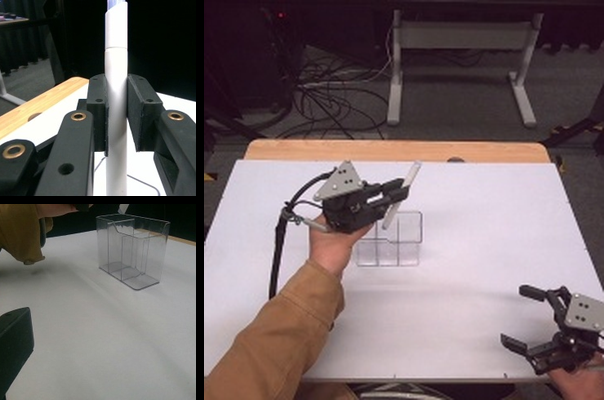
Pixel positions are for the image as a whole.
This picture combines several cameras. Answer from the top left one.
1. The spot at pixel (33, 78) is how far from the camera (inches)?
83.9 inches
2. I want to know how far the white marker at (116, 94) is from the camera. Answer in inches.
4.0 inches
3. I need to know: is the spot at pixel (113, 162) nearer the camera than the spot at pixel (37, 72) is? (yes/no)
Yes
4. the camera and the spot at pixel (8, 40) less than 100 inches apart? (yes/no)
Yes
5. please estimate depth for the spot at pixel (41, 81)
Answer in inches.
81.4 inches
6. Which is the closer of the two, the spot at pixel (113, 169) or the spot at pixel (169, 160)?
The spot at pixel (169, 160)
